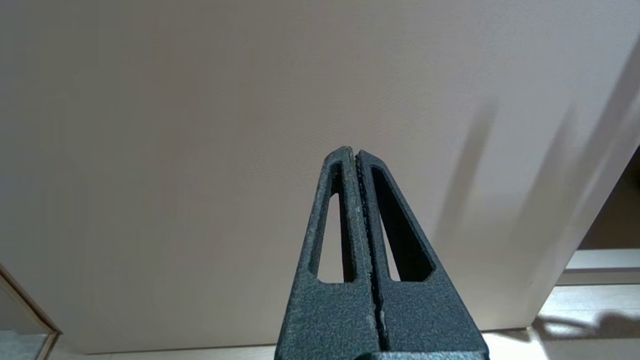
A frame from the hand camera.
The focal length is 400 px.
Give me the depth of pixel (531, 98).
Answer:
47.7 centimetres
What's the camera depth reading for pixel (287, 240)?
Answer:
61.8 centimetres
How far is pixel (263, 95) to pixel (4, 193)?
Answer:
38.4 centimetres
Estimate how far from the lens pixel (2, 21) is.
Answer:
39.5 centimetres
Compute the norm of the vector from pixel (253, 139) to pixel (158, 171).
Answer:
13.5 centimetres
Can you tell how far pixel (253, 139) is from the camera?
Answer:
49.7 centimetres
